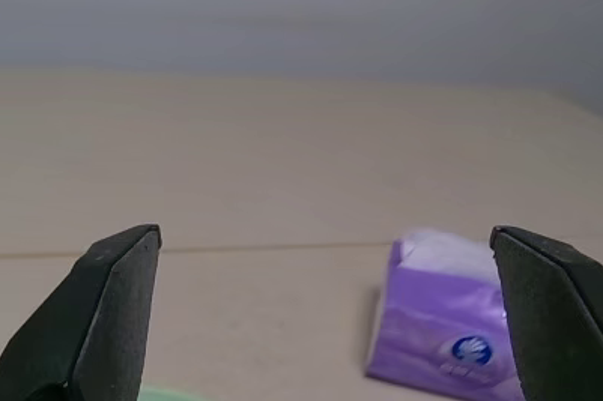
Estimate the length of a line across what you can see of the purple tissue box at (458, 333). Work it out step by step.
Real size ≈ 10.5 cm
Edges: (444, 395), (481, 242)
Size in the image = √((481 - 444)² + (395 - 242)²) = 157 px
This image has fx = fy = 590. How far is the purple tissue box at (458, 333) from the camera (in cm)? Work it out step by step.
Depth = focal length × real size / size in the image = 590 × 10.5 / 157 = 39.5 cm
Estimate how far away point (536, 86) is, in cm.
164.7
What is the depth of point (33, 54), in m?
1.350
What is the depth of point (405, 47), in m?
1.526
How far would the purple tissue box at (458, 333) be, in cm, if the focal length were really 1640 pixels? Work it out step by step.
Depth = focal length × real size / size in the image = 1640 × 10.5 / 157 = 109.7 cm
